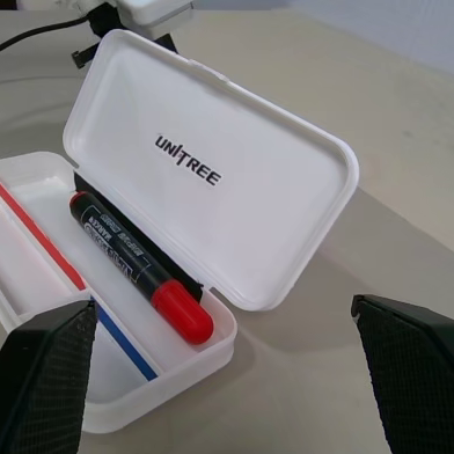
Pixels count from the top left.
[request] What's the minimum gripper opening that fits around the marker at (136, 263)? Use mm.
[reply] 15 mm.
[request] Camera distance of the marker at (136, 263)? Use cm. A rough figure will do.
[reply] 21 cm.
